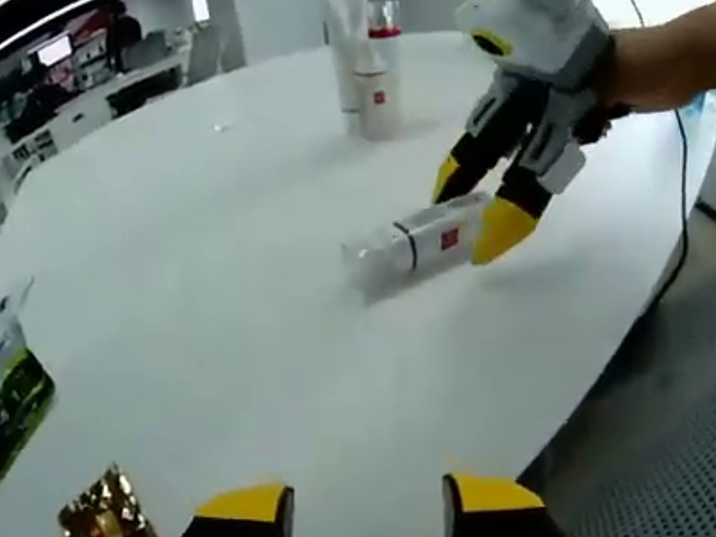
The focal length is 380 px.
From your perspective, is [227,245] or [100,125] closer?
[227,245]

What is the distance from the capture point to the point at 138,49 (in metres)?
2.711

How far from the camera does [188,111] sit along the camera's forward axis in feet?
2.284

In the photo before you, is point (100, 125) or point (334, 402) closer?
point (334, 402)

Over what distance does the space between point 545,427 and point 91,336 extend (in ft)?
1.028

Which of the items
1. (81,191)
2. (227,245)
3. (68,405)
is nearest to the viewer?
(68,405)

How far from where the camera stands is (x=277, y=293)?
0.251 m

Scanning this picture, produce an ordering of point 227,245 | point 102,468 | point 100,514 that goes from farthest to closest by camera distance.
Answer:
point 227,245 > point 102,468 > point 100,514

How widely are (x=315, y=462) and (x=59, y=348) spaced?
23.5cm

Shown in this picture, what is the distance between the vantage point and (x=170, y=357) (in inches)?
8.54

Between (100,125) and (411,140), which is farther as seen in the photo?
(100,125)

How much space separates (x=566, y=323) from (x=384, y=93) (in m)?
0.313

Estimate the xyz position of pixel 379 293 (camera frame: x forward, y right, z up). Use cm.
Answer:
(24.2, 1.4, -1.6)

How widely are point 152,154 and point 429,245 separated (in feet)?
1.637

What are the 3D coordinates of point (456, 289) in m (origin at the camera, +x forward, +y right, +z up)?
(0.238, 0.063, -0.013)

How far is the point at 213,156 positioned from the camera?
1.506ft

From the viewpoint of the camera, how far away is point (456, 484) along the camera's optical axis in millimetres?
89

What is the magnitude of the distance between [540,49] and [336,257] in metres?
0.193

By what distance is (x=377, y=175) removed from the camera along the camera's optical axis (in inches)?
14.20

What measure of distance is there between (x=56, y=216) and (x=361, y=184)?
45.8 centimetres

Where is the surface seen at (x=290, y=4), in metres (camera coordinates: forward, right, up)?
(2.410, -0.540, 2.085)

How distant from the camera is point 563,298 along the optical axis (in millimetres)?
223

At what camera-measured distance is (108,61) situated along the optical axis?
2.825 m
